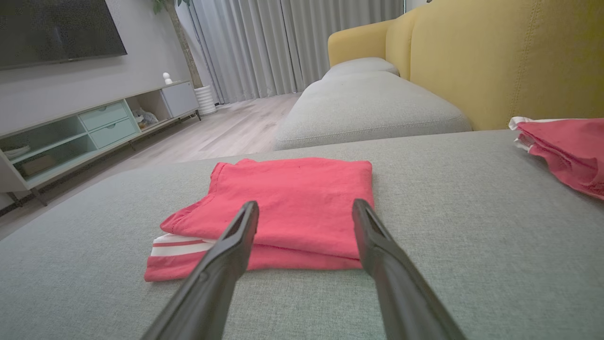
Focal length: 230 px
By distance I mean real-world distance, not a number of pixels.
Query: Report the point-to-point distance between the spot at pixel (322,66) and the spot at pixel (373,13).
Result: 0.92 m.
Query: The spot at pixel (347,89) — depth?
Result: 0.94 m.
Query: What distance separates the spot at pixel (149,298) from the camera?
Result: 0.21 m.
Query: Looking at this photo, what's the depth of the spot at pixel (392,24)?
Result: 2.02 m.
